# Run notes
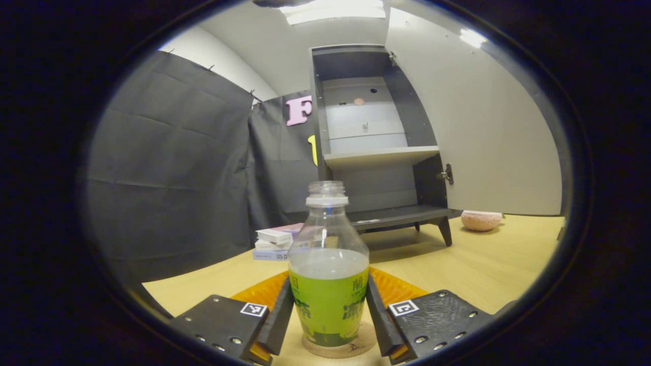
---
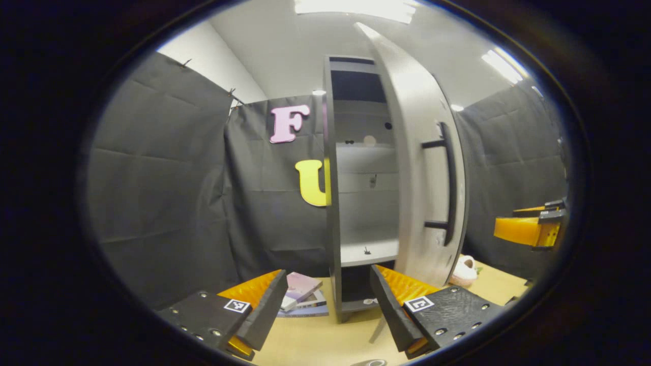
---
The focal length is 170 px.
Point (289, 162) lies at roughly 82.9 centimetres from the camera.
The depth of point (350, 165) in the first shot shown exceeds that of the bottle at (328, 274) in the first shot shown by 24.8 centimetres.
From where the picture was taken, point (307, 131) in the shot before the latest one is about 71.0 centimetres away.
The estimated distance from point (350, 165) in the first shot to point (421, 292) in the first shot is 28.9 centimetres.
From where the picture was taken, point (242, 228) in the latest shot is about 77.3 centimetres away.
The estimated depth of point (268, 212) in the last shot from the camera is 78.3 centimetres.
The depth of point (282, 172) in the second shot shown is 82.4 centimetres.
